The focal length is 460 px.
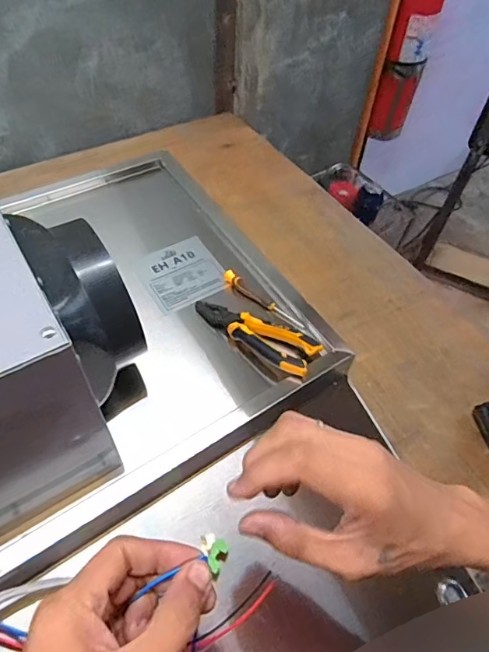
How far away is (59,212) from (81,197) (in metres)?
0.046

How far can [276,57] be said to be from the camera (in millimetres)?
1211

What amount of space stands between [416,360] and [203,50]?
1010 millimetres

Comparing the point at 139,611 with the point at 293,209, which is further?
the point at 293,209

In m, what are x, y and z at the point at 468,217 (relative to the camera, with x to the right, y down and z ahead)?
(1.263, -0.613, 2.537)

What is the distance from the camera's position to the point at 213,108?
4.558 ft

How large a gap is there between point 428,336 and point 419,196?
6.385ft

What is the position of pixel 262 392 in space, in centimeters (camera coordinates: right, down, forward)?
(2.4, 8.5, 59.9)

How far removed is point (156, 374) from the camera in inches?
23.78

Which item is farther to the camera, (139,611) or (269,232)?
(269,232)

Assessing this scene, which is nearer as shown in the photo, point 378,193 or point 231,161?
point 231,161

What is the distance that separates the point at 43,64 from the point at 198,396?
0.930m

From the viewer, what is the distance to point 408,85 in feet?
5.547

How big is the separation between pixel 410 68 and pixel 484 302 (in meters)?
1.024

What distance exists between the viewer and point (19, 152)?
1.158m

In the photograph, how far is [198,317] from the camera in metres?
0.602

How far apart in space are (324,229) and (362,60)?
73.0 centimetres

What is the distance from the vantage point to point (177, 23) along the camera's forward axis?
1157 millimetres

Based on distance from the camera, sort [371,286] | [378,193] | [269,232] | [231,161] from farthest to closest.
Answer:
[378,193] → [231,161] → [269,232] → [371,286]

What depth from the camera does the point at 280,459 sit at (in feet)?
0.861

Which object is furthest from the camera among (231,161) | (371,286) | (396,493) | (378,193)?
(378,193)

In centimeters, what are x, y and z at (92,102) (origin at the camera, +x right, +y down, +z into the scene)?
(-39.7, -58.4, 118.9)

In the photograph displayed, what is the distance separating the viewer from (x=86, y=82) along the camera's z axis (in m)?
1.146
